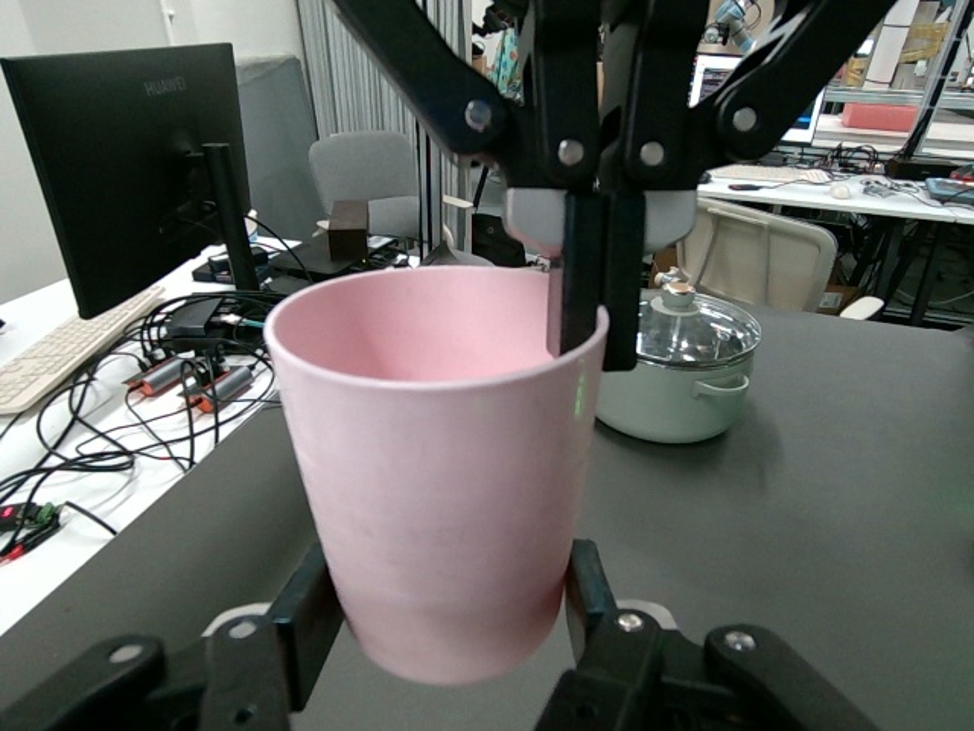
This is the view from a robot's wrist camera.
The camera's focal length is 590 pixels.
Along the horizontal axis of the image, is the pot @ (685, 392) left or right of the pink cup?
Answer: right
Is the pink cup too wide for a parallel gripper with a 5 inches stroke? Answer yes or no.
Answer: No
